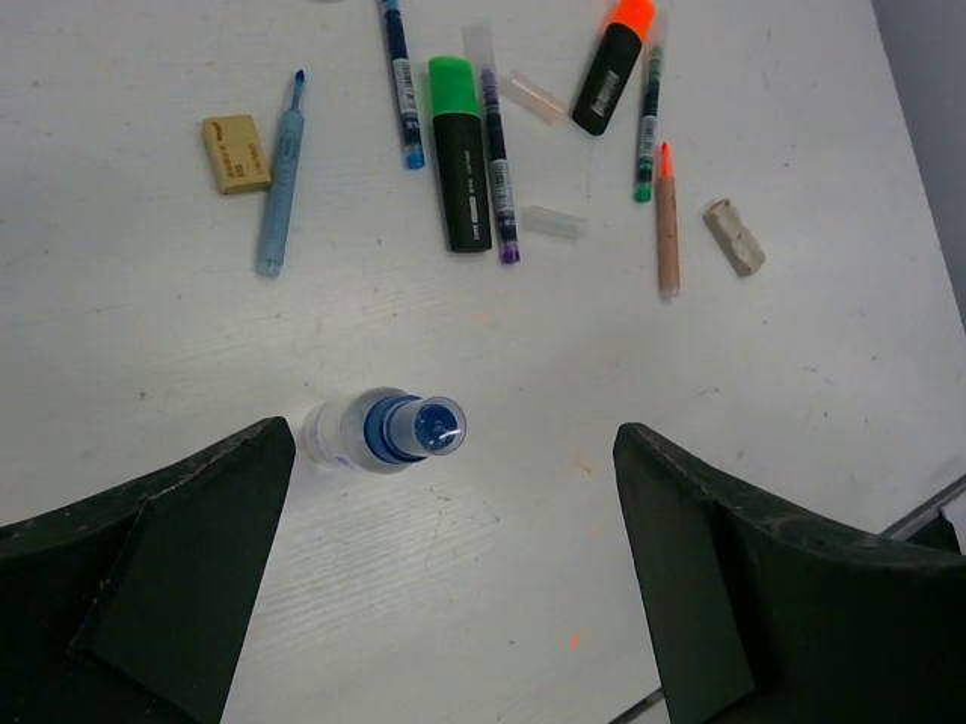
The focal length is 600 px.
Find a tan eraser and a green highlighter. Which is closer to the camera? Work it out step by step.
Tan eraser: pixel (740, 245), depth ≈ 41.1 cm
Green highlighter: pixel (458, 127), depth ≈ 31.6 cm
Comparison: 31.6 < 41.1
Closer: green highlighter
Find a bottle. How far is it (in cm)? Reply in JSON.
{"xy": [381, 430], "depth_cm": 18.4}
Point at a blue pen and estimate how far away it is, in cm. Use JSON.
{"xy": [276, 219], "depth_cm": 27.4}
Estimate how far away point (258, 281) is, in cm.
27.7
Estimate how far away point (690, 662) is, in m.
0.098
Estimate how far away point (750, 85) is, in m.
0.453
